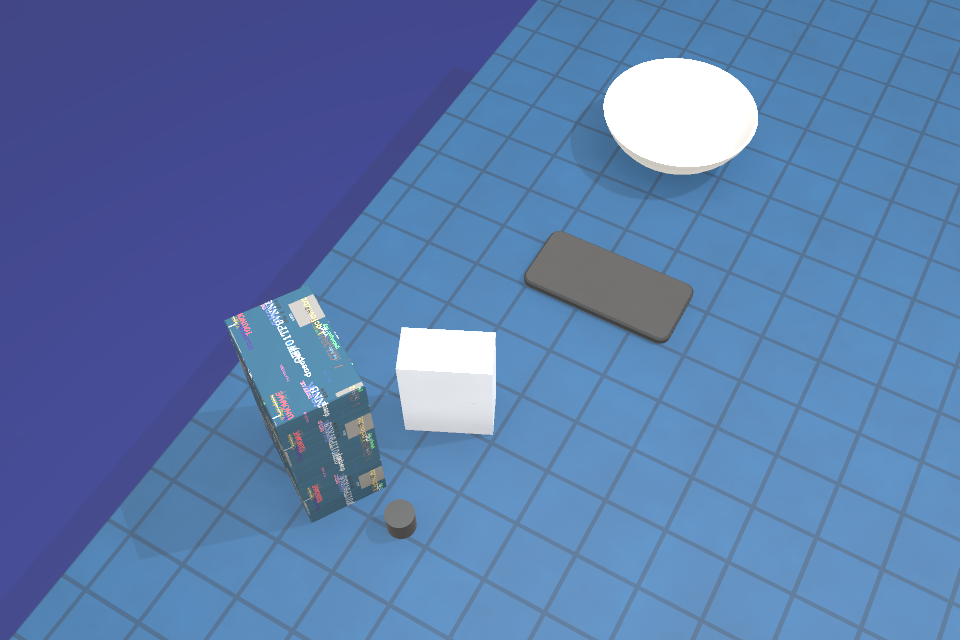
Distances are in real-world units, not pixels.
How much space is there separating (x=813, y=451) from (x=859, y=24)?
538mm

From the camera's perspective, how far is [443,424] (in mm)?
824

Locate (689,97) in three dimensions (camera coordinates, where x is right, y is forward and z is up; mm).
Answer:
(212, 1030, 225)

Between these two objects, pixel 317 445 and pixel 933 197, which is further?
pixel 933 197

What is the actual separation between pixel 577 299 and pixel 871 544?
310 millimetres

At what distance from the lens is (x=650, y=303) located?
2.938 ft

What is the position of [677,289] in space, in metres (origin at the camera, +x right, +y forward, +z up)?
(0.175, 0.904, 0.027)

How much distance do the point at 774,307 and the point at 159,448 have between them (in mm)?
994

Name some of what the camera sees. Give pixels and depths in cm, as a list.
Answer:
- box [309, 401]: 67.3 cm

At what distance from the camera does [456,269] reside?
93.0 cm

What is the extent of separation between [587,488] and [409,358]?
0.584 ft

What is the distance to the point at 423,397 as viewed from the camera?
791mm

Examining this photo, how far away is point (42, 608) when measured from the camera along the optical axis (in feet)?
2.486

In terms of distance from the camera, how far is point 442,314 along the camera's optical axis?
90.2 centimetres

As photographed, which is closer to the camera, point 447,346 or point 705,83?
point 447,346

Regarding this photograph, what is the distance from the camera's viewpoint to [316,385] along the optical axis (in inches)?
26.78

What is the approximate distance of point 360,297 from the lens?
914mm

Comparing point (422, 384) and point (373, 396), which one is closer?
point (422, 384)
